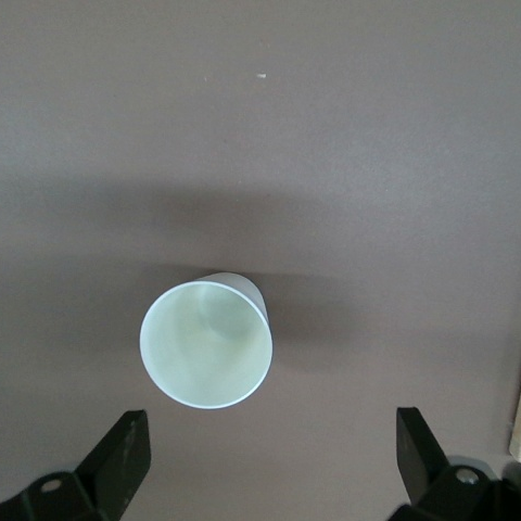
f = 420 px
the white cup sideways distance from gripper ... 5 cm to the left.
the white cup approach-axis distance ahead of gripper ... 14 cm.
